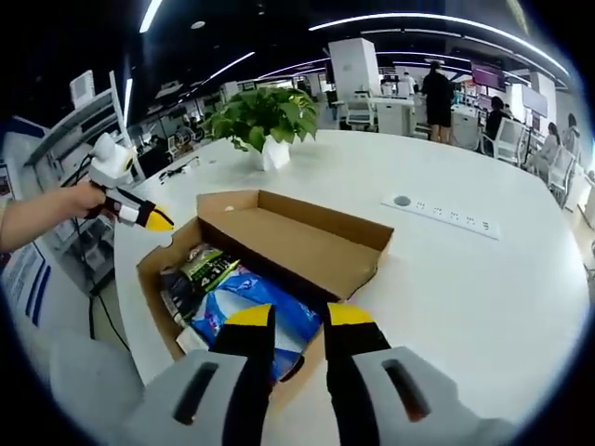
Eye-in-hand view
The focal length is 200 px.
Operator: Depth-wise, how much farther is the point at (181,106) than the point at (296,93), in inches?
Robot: 165.3 in
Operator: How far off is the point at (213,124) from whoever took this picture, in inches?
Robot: 21.4 in
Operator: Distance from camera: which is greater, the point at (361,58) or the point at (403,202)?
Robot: The point at (361,58)
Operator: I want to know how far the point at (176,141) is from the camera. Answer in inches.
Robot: 183.6 in
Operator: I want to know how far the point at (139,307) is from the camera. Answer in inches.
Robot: 10.8 in
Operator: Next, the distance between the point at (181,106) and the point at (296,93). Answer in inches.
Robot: 255.9 in
